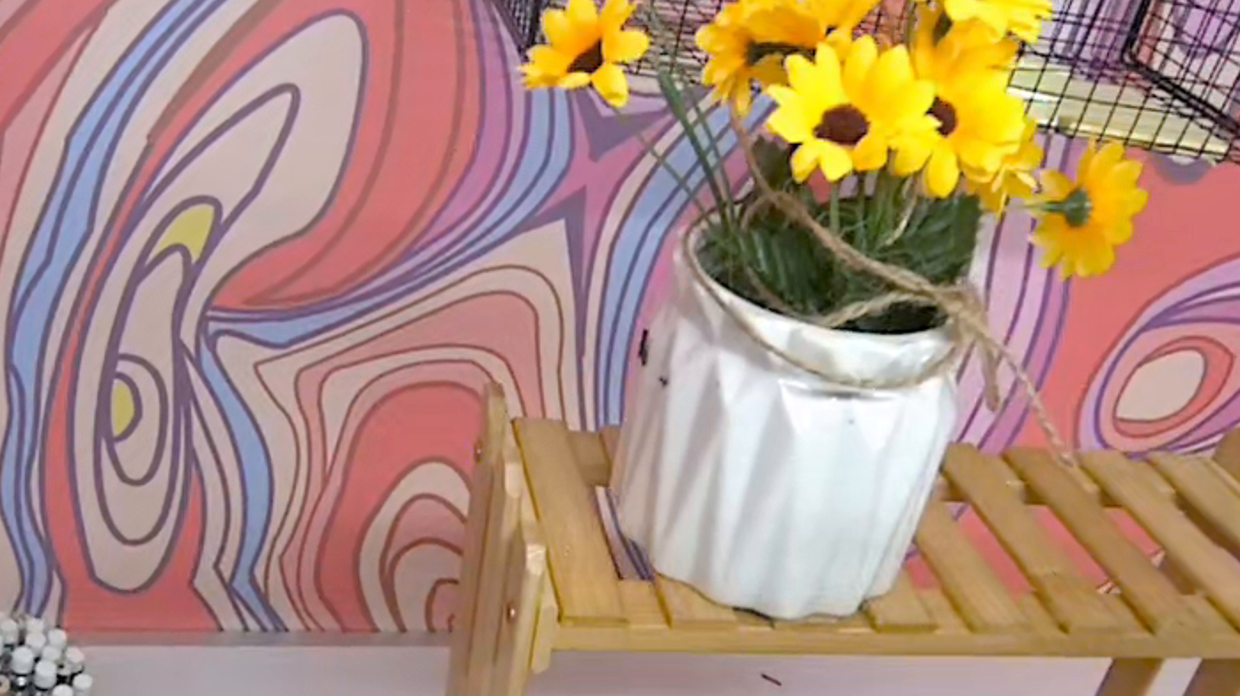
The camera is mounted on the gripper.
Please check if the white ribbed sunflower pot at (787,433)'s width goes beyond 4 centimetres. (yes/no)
Yes.
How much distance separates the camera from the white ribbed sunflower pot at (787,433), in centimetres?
I'd estimate 30.6 centimetres.
